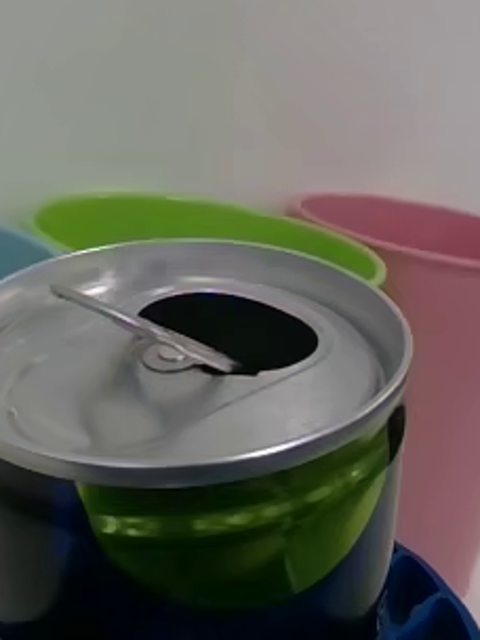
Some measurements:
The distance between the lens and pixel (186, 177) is 469 millimeters.
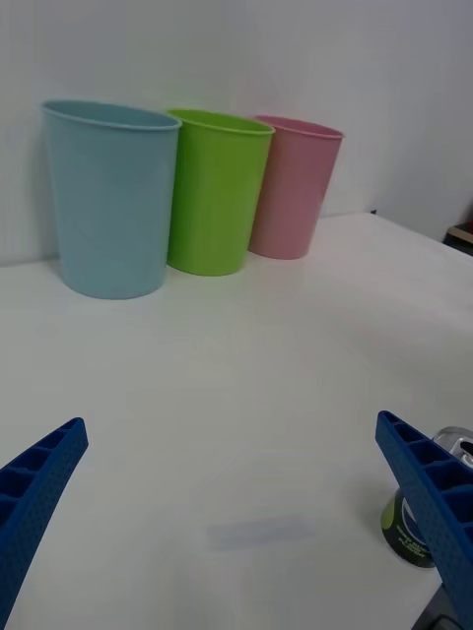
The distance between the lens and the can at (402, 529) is 289 millimeters.
